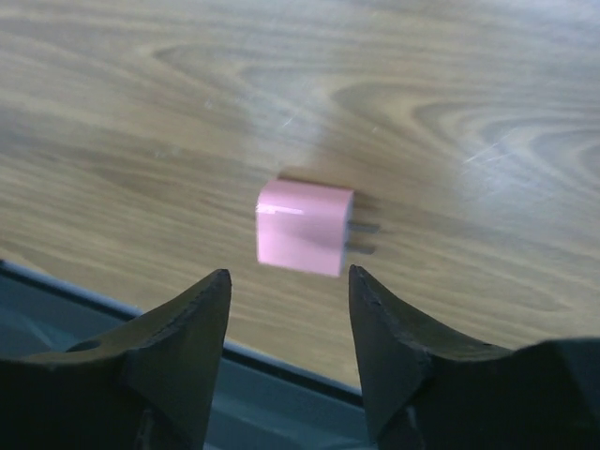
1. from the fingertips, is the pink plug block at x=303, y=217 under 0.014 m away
no
